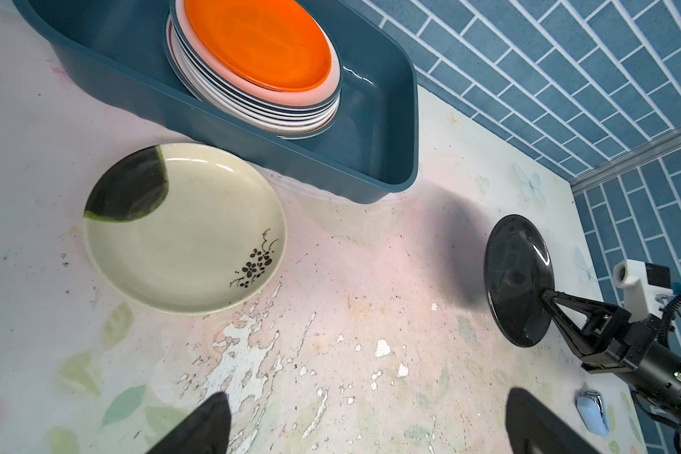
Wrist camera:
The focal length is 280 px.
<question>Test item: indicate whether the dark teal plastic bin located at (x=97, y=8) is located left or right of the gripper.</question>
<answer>left</answer>
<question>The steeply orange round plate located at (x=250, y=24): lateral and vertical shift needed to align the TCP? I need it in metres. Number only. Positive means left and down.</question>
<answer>0.121, -0.145</answer>
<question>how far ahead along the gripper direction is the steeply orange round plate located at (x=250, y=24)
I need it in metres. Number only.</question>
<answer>0.308</answer>
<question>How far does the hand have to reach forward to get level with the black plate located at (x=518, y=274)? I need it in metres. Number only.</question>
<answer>0.242</answer>
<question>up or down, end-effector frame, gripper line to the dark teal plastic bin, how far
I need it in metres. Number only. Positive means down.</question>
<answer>-0.151</answer>
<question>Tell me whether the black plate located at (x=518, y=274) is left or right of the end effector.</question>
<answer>right</answer>
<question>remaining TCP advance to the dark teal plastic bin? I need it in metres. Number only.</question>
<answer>0.275</answer>
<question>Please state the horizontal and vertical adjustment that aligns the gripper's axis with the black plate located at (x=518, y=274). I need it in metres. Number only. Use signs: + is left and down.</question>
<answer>-0.200, 0.113</answer>
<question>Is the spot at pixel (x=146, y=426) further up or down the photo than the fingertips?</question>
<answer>down</answer>
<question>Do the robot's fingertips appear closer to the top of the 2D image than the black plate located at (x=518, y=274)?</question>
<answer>no</answer>
